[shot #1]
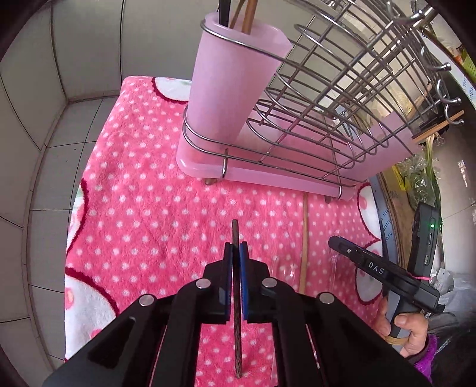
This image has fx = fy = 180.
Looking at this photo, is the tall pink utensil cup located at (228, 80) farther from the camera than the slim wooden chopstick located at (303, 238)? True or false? false
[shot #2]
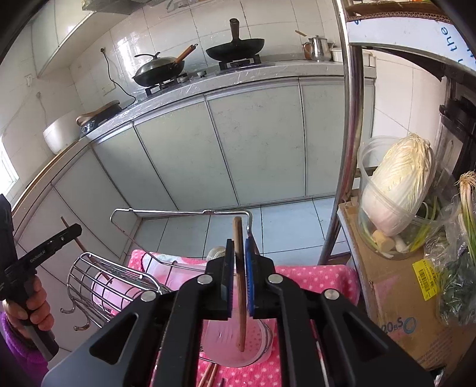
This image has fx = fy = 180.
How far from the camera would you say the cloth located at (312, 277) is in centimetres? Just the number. 29.8
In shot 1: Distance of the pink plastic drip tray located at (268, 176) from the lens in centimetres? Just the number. 20.5
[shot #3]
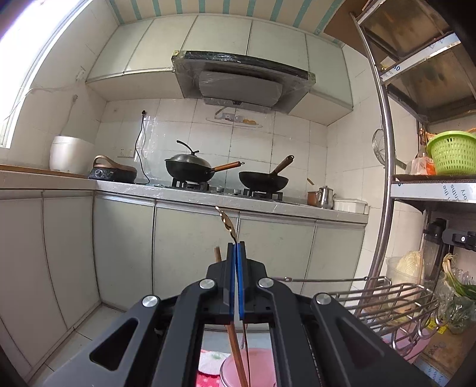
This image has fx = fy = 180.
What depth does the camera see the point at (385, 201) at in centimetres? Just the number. 41.4
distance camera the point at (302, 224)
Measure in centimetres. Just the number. 87.1
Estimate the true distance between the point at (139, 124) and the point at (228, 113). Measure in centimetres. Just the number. 76.5
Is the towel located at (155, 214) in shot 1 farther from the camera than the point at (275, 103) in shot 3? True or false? false
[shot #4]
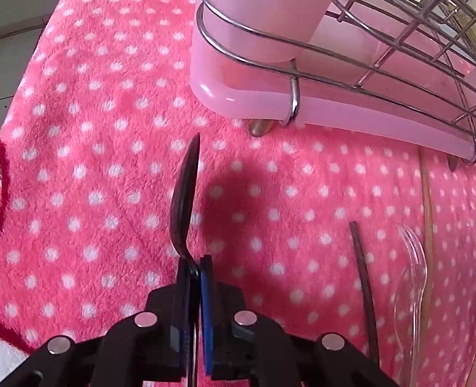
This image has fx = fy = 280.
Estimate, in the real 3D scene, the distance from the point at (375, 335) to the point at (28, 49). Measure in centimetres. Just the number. 109.7
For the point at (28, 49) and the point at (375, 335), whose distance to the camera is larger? point at (28, 49)
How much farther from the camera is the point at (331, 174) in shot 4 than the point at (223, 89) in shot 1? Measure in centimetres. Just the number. 5.4
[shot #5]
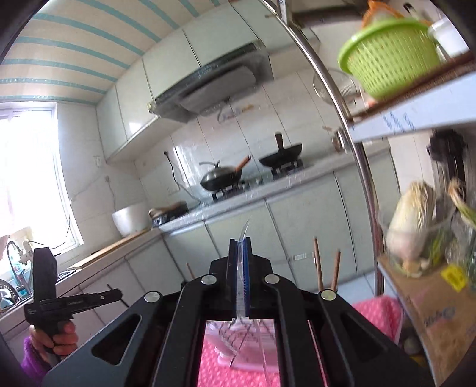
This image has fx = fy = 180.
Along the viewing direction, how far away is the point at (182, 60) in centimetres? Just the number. 107.6
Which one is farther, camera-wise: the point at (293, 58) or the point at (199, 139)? point at (199, 139)
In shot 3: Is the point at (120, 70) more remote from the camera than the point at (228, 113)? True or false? false
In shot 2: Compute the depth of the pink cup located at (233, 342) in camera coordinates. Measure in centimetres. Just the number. 13.0
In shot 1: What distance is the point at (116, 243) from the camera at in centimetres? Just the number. 15.3
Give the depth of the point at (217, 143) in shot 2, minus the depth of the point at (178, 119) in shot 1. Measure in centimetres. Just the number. 60.5
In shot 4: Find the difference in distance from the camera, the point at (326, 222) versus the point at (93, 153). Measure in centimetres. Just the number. 2.1
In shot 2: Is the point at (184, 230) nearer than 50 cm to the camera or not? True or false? false
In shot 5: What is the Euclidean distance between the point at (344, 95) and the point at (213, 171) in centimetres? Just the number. 104.0
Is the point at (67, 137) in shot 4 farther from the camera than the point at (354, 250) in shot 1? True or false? false
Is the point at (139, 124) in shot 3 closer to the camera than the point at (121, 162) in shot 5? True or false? true
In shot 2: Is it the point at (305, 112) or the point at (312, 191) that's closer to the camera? point at (305, 112)
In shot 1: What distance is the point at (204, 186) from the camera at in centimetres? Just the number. 21.3
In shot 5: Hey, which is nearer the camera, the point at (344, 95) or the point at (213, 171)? point at (344, 95)
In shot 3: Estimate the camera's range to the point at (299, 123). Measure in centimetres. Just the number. 143.9
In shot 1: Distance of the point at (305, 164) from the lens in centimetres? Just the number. 21.4
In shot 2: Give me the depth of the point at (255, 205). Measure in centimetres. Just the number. 113.7
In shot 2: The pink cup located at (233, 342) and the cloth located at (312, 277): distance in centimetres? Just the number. 22.1
